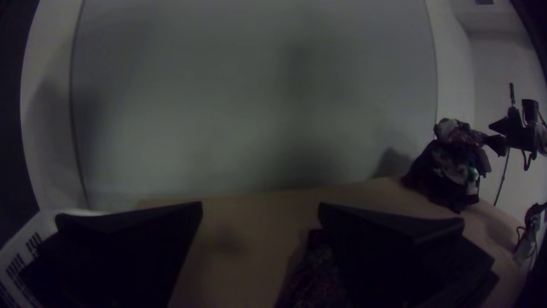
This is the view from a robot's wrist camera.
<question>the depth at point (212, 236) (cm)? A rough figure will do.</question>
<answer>38 centimeters</answer>
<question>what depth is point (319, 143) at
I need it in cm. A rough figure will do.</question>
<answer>70 centimeters</answer>
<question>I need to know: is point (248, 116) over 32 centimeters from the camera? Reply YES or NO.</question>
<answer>YES</answer>
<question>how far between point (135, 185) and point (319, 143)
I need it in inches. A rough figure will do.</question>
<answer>28 inches</answer>
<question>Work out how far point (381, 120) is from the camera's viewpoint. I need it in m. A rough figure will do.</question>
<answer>0.73 meters</answer>
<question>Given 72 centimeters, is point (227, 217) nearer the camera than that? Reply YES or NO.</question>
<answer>YES</answer>
